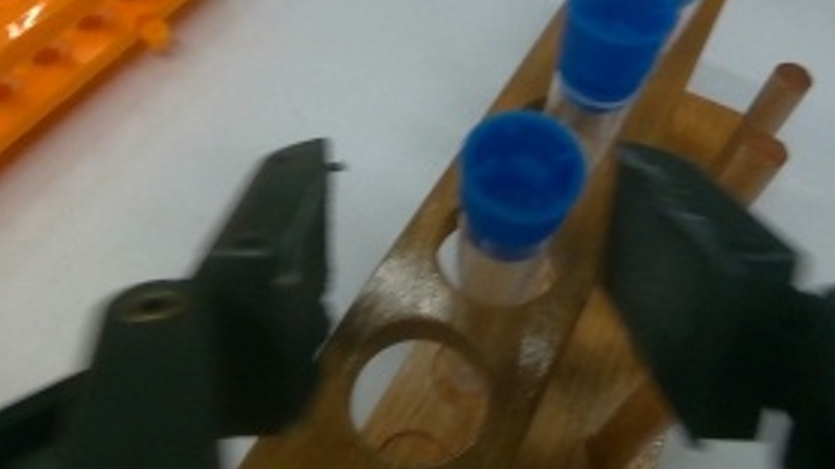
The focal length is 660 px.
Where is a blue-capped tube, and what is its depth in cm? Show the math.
Location: (620, 10)
Edge pixels: (563, 41), (640, 82)
Span in the image = sqrt((640 - 563)**2 + (82 - 41)**2) = 87 px
Physical span ~ 1.4 cm
Depth = focal length * physical span / span in the image = 660 * 1.4 / 87 = 10.6 cm
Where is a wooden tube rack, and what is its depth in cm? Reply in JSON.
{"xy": [464, 452], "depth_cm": 9.7}
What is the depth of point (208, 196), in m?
0.230
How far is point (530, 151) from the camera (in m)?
0.085
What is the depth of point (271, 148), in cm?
24.3
